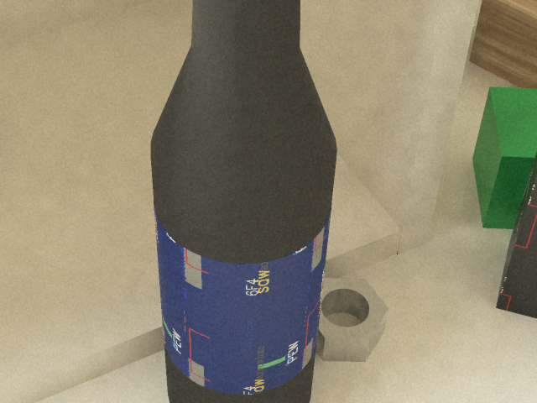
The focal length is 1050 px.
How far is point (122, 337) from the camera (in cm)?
43.1
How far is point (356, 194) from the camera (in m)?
0.491
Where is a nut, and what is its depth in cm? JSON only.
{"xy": [357, 306], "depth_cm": 45.7}
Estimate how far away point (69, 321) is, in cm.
43.5
